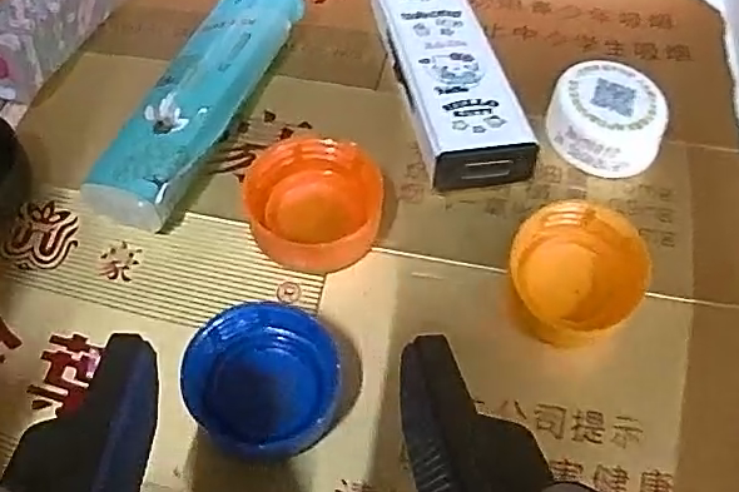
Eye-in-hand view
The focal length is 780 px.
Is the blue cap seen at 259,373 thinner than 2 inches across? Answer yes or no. yes
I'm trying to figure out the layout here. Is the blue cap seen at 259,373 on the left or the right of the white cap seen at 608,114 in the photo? left
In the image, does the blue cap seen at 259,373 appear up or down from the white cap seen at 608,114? down
